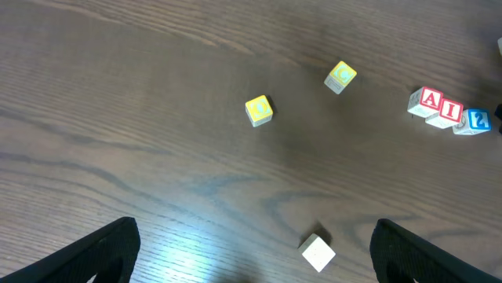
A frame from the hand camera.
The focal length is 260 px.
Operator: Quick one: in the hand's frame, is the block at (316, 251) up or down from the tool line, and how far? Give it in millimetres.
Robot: down 186
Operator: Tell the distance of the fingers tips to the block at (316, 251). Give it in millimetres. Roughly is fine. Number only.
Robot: 252
